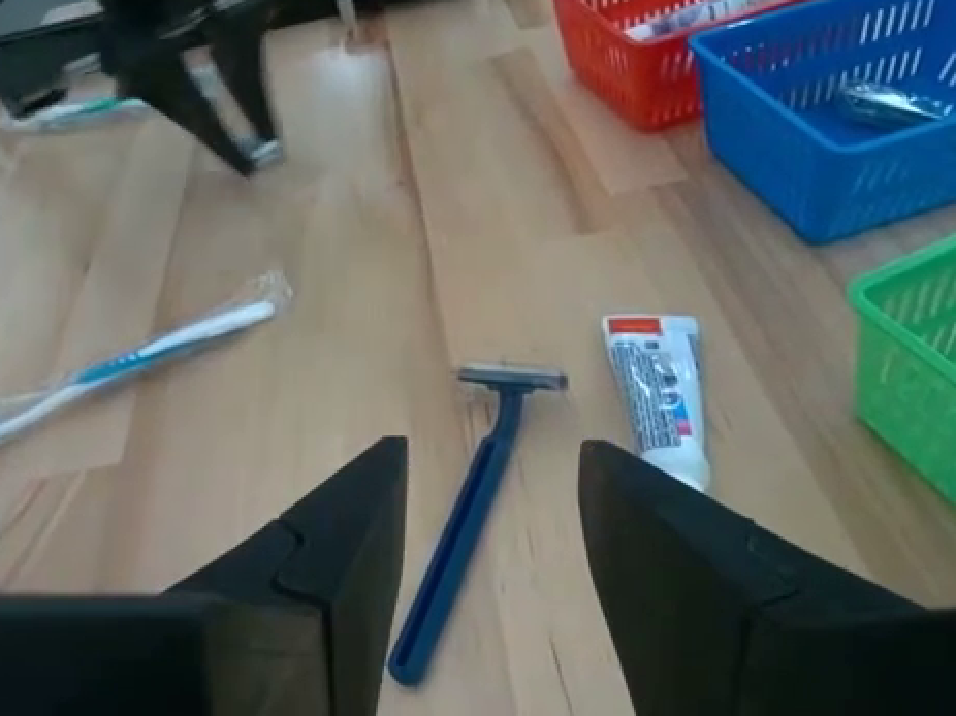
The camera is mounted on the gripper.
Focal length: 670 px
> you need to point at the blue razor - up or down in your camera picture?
It has to go down to point at the blue razor.
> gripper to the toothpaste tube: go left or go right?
Right, I think.
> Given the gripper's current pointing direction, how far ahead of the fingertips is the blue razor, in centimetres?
10.4 centimeters.
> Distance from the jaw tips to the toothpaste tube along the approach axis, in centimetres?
11.7 centimeters or so.
